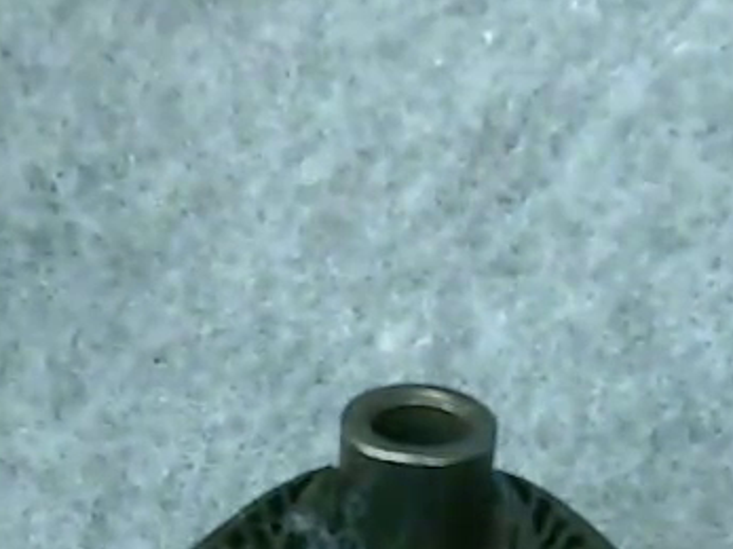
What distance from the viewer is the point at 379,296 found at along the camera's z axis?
5.90 inches

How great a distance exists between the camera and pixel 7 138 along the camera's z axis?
0.572ft

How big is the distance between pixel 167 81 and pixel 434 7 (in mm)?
47

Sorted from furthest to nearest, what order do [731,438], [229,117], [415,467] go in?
[229,117] → [731,438] → [415,467]

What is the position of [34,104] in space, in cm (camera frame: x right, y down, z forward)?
(-5.6, -2.9, 17.2)

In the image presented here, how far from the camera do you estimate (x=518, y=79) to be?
14.1 centimetres

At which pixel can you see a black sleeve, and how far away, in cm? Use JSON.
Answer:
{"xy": [417, 474], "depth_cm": 10.0}

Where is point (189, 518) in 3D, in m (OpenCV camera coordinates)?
(-0.030, 0.041, 0.164)

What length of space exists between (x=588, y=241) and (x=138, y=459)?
0.281 ft

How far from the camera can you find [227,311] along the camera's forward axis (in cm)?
16.0

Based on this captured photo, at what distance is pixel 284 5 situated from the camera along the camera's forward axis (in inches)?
6.07

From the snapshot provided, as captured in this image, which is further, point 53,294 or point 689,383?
point 53,294

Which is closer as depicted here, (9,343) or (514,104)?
(514,104)

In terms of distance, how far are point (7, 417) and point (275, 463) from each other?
0.053 metres

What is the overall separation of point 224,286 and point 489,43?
0.058m

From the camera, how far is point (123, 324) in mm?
167

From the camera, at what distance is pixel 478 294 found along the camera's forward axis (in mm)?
144

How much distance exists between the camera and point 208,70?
0.159 metres
